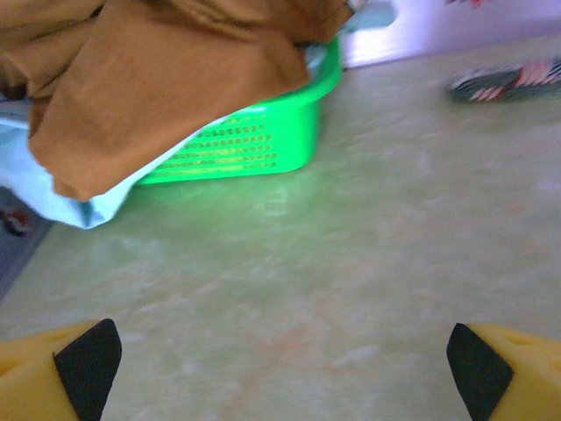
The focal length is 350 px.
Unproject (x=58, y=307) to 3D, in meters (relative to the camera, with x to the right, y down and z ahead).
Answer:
(-0.185, 0.081, 0.285)

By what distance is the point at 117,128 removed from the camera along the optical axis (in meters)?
0.245

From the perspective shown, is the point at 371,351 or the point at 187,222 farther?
the point at 187,222

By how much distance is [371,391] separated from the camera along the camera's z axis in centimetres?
19.4

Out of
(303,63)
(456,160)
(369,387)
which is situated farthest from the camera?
(456,160)

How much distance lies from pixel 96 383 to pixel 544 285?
0.834 ft

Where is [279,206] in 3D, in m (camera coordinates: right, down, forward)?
(-0.001, -0.003, 0.324)

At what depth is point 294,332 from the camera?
22.9 centimetres

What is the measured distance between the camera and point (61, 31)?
273 millimetres

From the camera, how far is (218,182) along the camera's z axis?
372 millimetres

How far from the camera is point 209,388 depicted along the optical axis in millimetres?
212

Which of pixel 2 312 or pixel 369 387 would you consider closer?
pixel 369 387

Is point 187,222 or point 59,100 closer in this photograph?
point 59,100

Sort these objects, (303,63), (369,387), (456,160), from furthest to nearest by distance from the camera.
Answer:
(456,160) → (303,63) → (369,387)

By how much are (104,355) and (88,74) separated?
0.789ft

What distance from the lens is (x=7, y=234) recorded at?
1.287 ft

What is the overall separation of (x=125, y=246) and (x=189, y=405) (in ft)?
0.563

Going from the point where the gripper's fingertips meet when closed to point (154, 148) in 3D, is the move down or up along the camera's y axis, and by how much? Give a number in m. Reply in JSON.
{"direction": "up", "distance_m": 0.074}

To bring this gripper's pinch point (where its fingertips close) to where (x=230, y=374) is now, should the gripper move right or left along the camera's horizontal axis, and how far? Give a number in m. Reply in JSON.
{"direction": "left", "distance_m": 0.032}

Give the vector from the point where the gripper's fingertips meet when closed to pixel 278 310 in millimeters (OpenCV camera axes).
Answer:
(-3, 41, 149)

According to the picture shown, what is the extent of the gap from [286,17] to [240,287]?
212 millimetres

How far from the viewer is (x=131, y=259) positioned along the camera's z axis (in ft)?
1.019

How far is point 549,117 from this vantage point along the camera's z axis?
0.347 metres

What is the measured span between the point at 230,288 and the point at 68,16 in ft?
0.811

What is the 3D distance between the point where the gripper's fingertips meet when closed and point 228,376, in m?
0.146

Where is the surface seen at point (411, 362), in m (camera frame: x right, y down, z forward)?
(0.077, 0.090, 0.201)

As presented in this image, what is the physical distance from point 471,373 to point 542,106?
39.0cm
